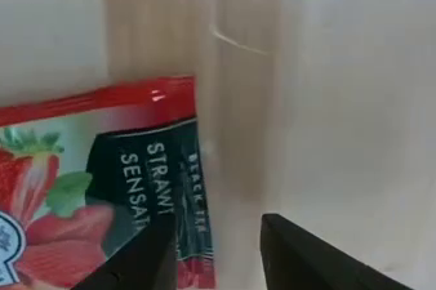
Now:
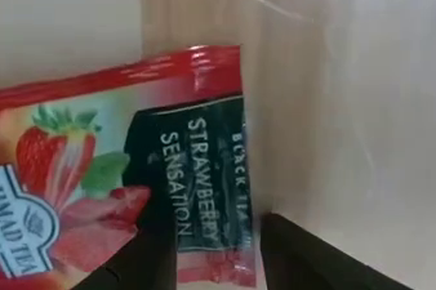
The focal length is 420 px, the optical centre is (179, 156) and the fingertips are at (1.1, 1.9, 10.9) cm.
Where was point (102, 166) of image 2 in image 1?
[65, 185]
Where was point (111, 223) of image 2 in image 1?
[75, 240]
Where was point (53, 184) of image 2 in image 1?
[19, 202]
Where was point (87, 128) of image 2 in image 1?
[51, 149]
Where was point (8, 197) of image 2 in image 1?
out of view
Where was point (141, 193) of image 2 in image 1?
[104, 214]
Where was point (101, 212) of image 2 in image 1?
[65, 229]
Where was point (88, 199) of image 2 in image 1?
[52, 216]
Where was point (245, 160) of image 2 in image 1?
[202, 178]
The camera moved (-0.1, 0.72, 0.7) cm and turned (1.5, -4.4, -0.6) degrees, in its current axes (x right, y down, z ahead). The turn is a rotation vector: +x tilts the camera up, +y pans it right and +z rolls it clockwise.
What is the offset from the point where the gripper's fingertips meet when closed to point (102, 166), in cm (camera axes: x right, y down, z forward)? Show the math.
Same point in image 1: (65, 185)
Lens distortion: small
Without the rotation = (65, 185) rotated by (-1.5, 4.4, 0.6) degrees = (98, 194)
Shift in y = 194 - 166 = 28 px
Pixels from centre = 194 - 156 = 38 px
Depth = (focal length * move down - pixels from centre * move ahead) / shift = (420 * 0.72 - 38 * 0.7) / 28 = (302.4 - 26.6) / 28 = 275.8 / 28 = 9.8 cm
Right of the camera = (x - centre x) * depth / focal length = (102 - 179) * 9.8 / 420 = -1.8 cm
Down from the camera = (y - centre y) * depth / focal length = (166 - 156) * 9.8 / 420 = 0.2 cm
Offset = (right, down, depth) - fingertips = (-1.8, 0.2, 9.8) - (1.1, 1.9, 10.9) = (-2.9, -1.7, -1.1) cm
Would closing now pinch that exact spot? no
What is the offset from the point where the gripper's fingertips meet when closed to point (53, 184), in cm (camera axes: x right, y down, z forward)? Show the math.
Same point in image 1: (19, 202)
Lens distortion: small
Without the rotation = (19, 202) rotated by (-1.5, 4.4, 0.6) degrees = (54, 210)
Shift in y = 210 - 184 = 26 px
Pixels from centre = 210 - 156 = 54 px
Depth = (focal length * move down - pixels from centre * move ahead) / shift = (420 * 0.72 - 54 * 0.7) / 26 = (302.4 - 37.8) / 26 = 264.6 / 26 = 10.2 cm
Right of the camera = (x - centre x) * depth / focal length = (53 - 179) * 10.2 / 420 = -3.1 cm
Down from the camera = (y - centre y) * depth / focal length = (184 - 156) * 10.2 / 420 = 0.7 cm
Offset = (right, down, depth) - fingertips = (-3.1, 0.7, 10.2) - (1.1, 1.9, 10.9) = (-4.2, -1.2, -0.7) cm
Would closing now pinch that exact spot? maybe
